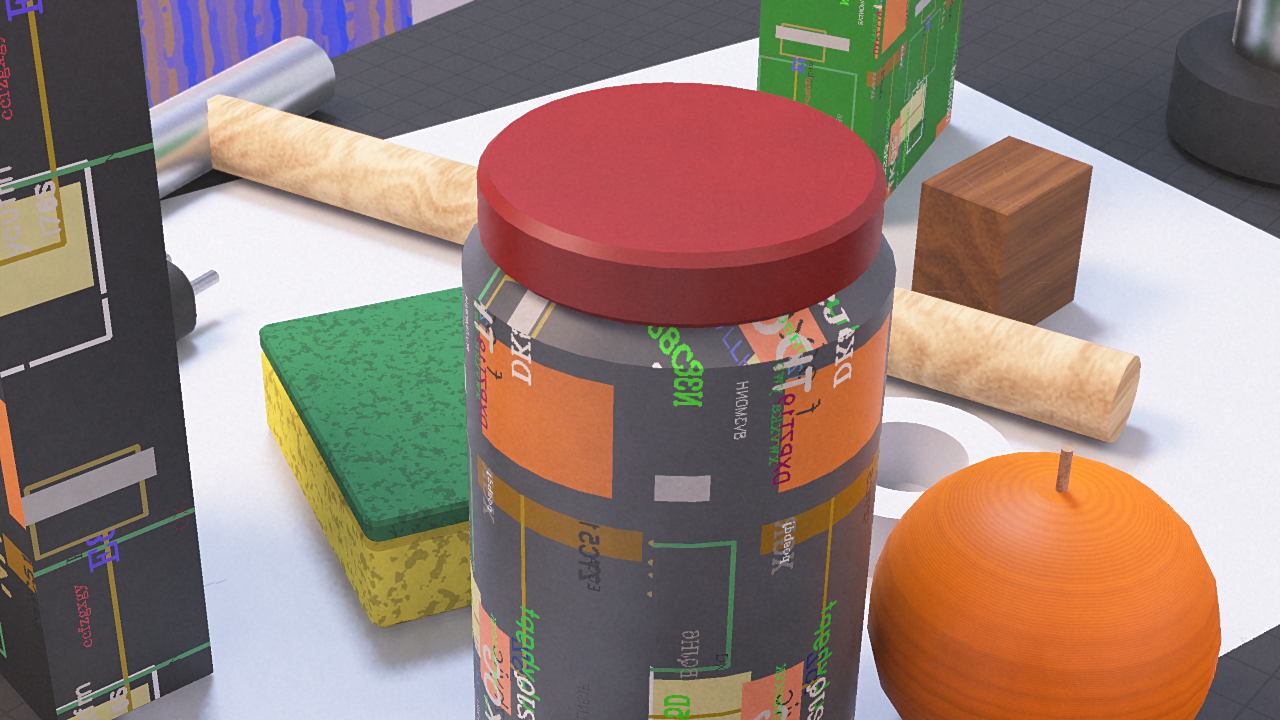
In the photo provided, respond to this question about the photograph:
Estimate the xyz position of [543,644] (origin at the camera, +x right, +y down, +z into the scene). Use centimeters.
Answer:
(-1.9, 5.5, 40.4)

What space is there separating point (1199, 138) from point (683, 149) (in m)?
0.374

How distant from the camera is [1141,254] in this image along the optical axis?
0.663m

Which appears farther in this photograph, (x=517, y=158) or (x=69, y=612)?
(x=69, y=612)

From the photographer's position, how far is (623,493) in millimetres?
377

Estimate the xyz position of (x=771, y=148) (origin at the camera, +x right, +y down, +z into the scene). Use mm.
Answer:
(25, -40, 391)

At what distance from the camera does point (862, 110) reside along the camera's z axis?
654mm

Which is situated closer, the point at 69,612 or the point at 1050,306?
the point at 69,612

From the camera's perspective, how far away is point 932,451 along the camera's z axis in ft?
1.782

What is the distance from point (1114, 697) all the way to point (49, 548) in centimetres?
22.0

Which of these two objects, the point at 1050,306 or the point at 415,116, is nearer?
the point at 1050,306

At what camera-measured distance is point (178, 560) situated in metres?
0.458

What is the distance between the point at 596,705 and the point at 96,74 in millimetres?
154

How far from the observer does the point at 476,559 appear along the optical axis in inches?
16.46

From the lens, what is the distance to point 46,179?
397mm

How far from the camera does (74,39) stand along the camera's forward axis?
0.389 metres

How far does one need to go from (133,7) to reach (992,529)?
0.198 meters
